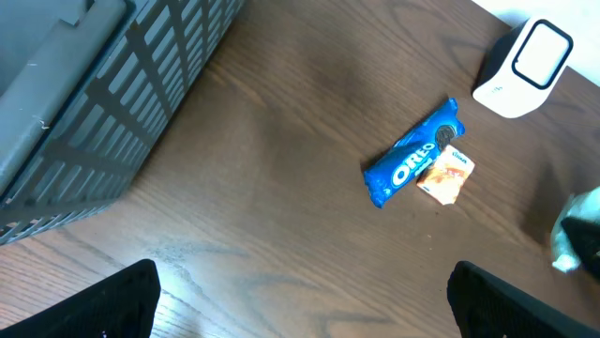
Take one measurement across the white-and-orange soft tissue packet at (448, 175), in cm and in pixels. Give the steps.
Actual size ≈ 5.0 cm
Opposite edges: (433, 164), (461, 185)
Apparent size = √((461 - 433)² + (185 - 164)²) = 35 px
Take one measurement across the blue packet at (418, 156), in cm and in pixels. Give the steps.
Actual size ≈ 5.4 cm
Opposite edges: (402, 138), (427, 166)
Apparent size = √((427 - 402)² + (166 - 138)²) = 38 px
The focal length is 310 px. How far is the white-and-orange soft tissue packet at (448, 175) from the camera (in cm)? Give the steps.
Depth = focal length · actual size / apparent size = 310 · 5.0 / 35 = 44.3 cm
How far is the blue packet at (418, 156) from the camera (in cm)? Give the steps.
Depth = focal length · actual size / apparent size = 310 · 5.4 / 38 = 44.1 cm
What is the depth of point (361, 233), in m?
0.417
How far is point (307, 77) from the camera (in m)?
0.427
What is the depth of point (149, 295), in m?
0.095
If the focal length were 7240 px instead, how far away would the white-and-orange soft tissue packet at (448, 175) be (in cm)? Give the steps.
Depth = focal length · actual size / apparent size = 7240 · 5.0 / 35 = 1034.3 cm
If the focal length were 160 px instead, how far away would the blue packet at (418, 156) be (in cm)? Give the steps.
Depth = focal length · actual size / apparent size = 160 · 5.4 / 38 = 22.7 cm
